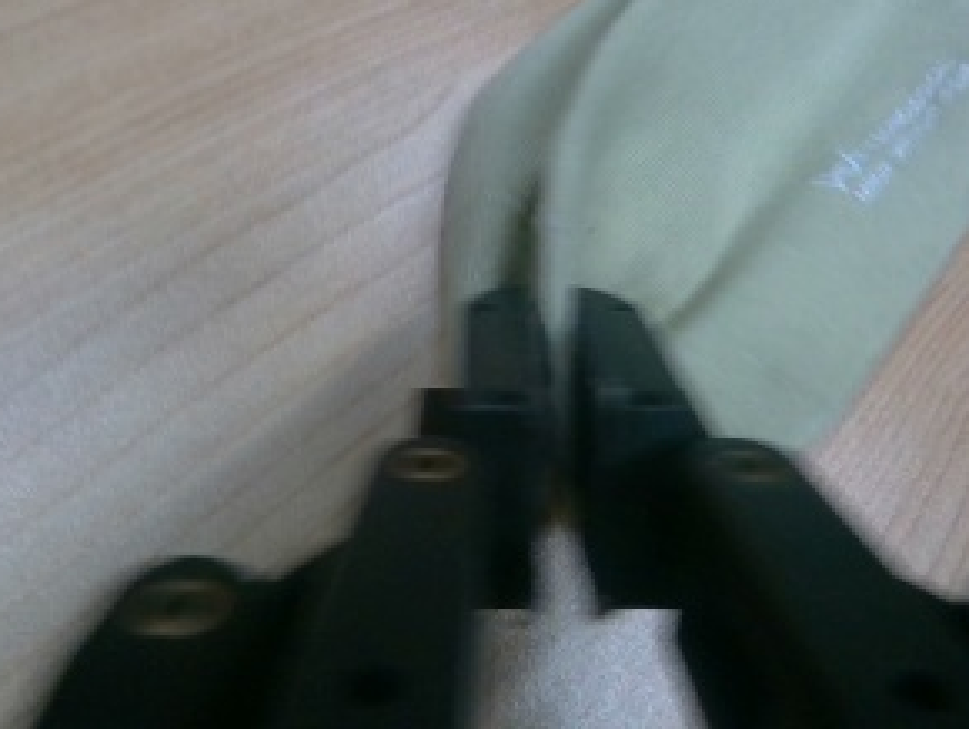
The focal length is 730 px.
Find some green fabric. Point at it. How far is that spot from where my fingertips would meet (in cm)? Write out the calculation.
Where the fingertips would meet: pixel (543, 369), depth ≈ 11.2 cm
Green fabric: pixel (736, 148), depth ≈ 12.2 cm
Ahead = object depth − fingertip depth = 12.2 − 11.2 = 1.0 cm
Right of the fingertips ≈ 3.4 cm
Down from the fingertips ≈ -3.7 cm
Distance = √(ahead² + right² + down²) = √(1.0² + 3.4² + (-3.7)²) = 5.1 cm
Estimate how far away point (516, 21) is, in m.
0.141
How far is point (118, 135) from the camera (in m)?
0.117
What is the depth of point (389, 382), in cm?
11.2
